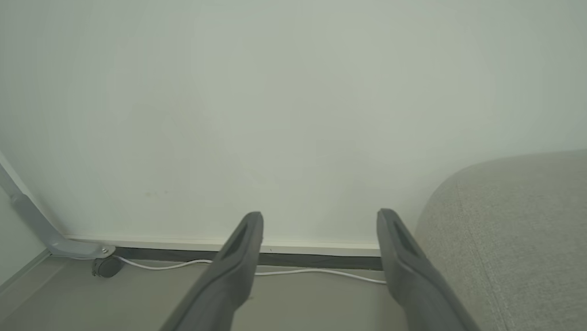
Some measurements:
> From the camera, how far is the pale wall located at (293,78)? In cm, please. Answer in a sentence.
Seen from the camera, the pale wall located at (293,78) lies at a depth of 48 cm.
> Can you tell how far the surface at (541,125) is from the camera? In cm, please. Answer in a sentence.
Relative to the camera, the surface at (541,125) sits at a depth of 41 cm.
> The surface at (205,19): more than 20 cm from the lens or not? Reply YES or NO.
YES
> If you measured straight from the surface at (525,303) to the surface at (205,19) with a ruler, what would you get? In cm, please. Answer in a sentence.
The distance of the surface at (525,303) from the surface at (205,19) is about 52 cm.
